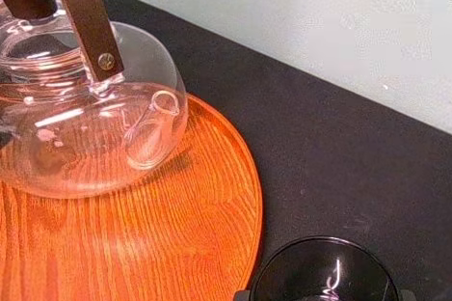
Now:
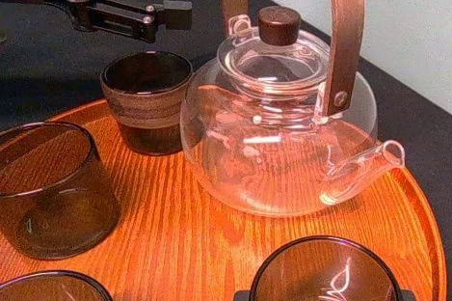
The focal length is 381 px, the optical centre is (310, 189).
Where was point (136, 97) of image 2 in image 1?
out of view
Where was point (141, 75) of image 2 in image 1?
out of view
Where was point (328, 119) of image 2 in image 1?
[107, 84]
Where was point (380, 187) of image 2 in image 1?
[207, 142]
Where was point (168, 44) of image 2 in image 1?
out of view
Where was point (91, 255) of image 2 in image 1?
out of view
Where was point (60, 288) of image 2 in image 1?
out of view
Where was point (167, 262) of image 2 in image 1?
out of view
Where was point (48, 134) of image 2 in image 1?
out of view
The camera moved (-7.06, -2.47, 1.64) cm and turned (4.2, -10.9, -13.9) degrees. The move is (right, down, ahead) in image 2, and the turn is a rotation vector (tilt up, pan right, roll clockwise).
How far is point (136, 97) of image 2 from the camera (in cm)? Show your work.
Match in image 1: out of view, so can't triangulate
Depth by eye ≈ 27.4 cm
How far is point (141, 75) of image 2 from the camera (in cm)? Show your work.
Match in image 1: out of view, so can't triangulate
Depth by eye ≈ 31.8 cm
